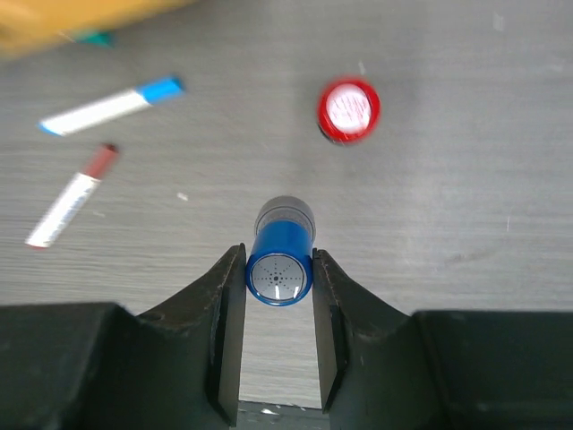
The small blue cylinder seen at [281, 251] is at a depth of 0.138 m.
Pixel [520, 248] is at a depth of 0.267 m.
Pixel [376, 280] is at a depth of 0.286 m.
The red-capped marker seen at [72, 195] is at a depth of 0.298 m.
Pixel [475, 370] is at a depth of 0.030 m.
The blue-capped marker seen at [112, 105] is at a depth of 0.276 m.
